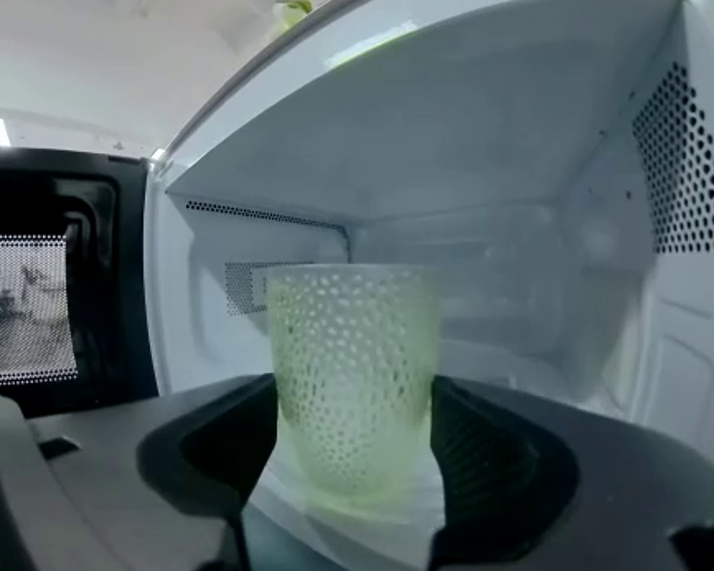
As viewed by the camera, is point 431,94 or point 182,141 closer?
point 431,94

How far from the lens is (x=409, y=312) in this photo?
0.267ft

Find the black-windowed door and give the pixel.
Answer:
(12, 289)

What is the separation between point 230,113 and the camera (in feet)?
0.319

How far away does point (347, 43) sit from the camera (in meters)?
0.059

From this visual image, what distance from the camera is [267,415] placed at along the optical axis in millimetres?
83

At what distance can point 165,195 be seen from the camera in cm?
15.9

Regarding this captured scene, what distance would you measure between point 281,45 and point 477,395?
5.81 inches

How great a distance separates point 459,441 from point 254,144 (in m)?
0.154

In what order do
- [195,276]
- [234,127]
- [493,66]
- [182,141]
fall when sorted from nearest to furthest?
[493,66], [234,127], [182,141], [195,276]

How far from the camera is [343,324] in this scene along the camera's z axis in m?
0.077

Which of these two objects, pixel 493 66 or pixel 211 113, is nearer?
pixel 493 66

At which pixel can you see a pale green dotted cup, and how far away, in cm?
(352, 388), 7.5 cm

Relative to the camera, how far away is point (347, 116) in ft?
0.302

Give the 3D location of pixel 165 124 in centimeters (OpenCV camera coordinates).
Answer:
(-191.2, -154.0, 178.4)

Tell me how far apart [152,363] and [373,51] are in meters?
0.242

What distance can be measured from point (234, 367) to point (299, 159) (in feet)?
0.657

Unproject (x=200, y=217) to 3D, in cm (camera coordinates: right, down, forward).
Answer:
(-13.5, -5.6, 18.7)

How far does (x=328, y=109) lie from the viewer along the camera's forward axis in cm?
8.6
